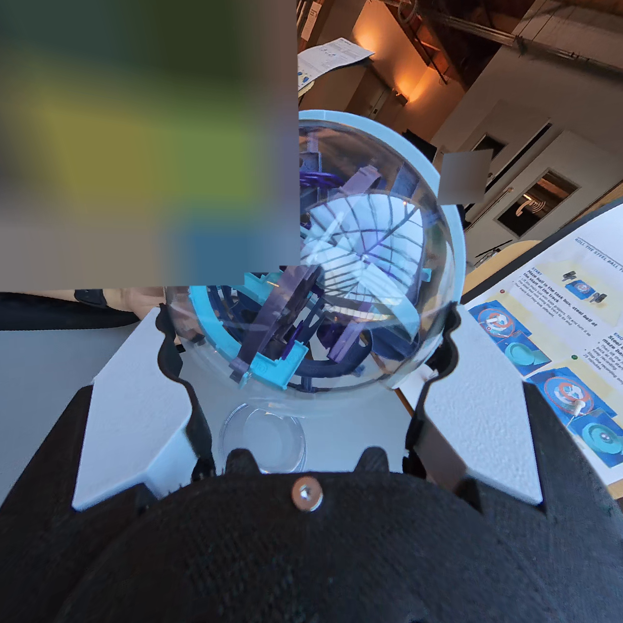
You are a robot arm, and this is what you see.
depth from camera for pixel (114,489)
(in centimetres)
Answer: Around 5.5 centimetres.
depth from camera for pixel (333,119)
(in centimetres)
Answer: Around 12.1 centimetres.
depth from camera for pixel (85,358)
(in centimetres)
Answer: Around 28.2 centimetres.
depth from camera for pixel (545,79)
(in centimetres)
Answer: Around 355.2 centimetres.
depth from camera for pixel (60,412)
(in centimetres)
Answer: Around 24.2 centimetres.
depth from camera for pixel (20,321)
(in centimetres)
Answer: Around 26.4 centimetres.
